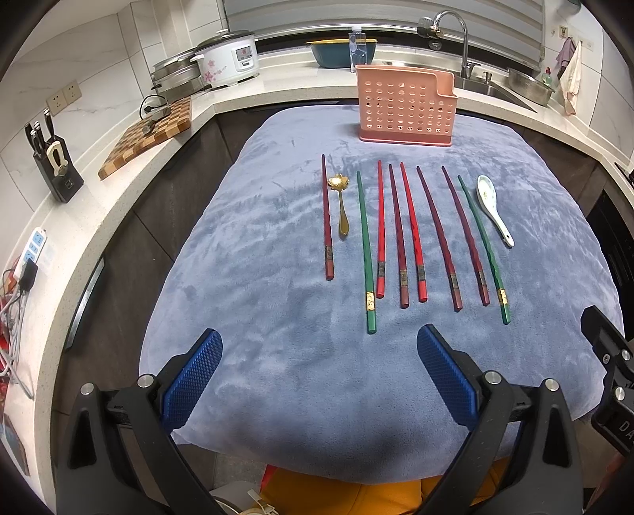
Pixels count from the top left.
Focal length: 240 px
The real-world distance between point <311, 412> and point <284, 152> is approximately 405 mm.
In this image, the depth of point <243, 400> is roughly 181 mm.
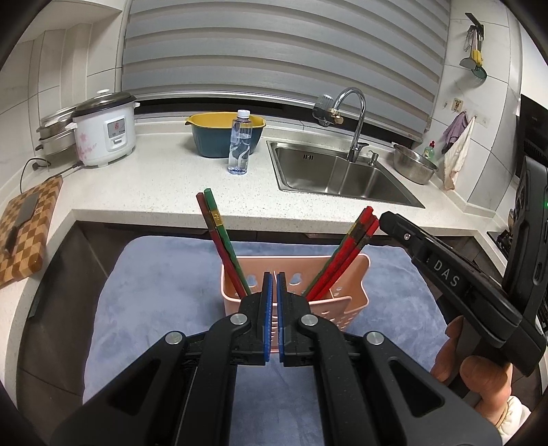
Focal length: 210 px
The real-world distance between point <145, 145> and point <379, 256> is approximately 881 mm.
In this image, the depth of point <141, 182> is roughly 477 mm.
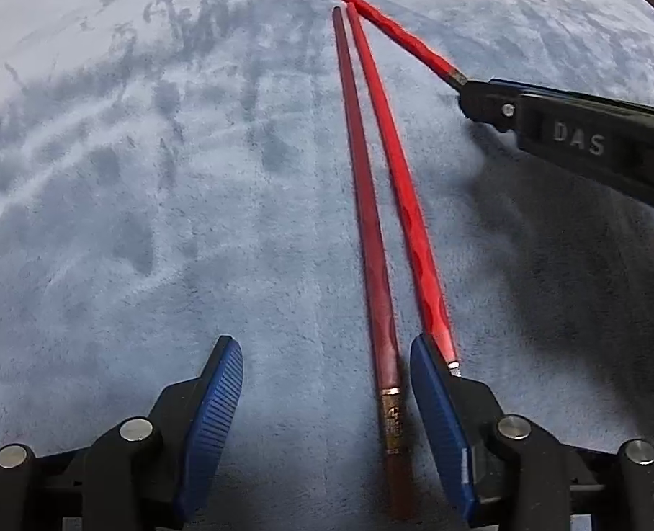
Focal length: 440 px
The real-world distance between point <225, 355> and point <204, 341> is approximately 22 mm.
In this image, the depth of point <55, 141> is roughly 149 mm.
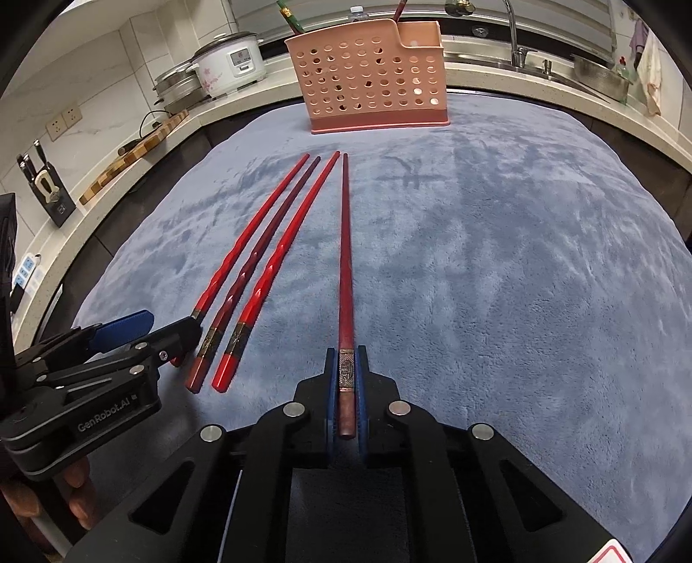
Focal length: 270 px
The real-world distance between point <534, 422> and point <480, 378> is approximately 34 mm.
In this image, the depth of point <578, 302> is roughly 105 mm.
